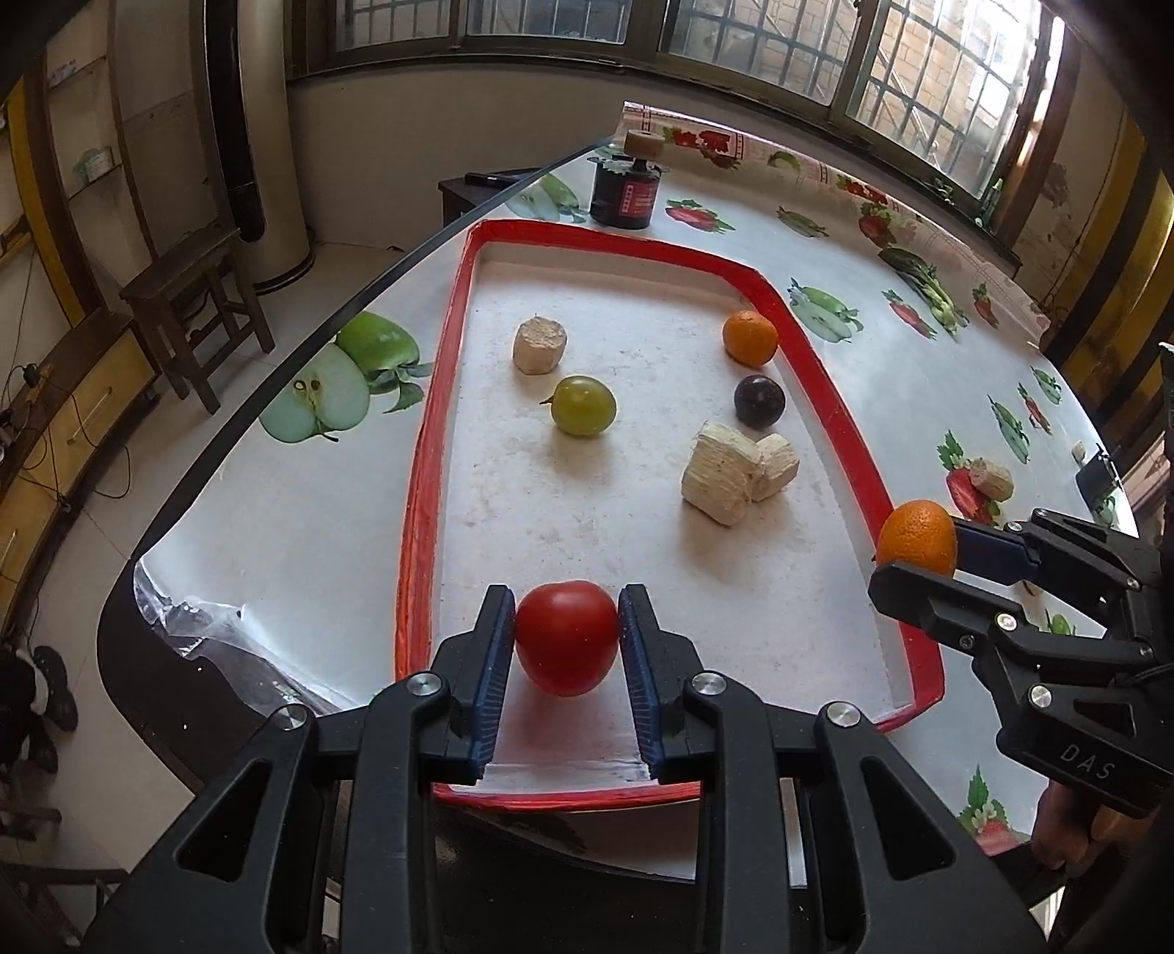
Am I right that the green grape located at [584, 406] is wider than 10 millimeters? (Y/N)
Y

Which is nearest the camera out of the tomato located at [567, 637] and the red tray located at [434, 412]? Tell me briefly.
the tomato

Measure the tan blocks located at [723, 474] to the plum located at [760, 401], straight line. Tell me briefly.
Just about 71 millimeters.

